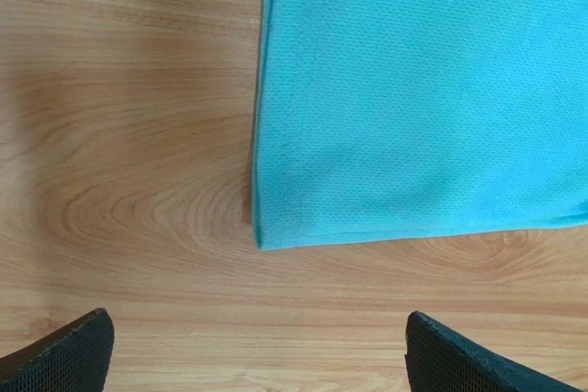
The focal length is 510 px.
The cloth located at (492, 100) within 300mm of the fingers' ends?
A. No
B. Yes
B. Yes
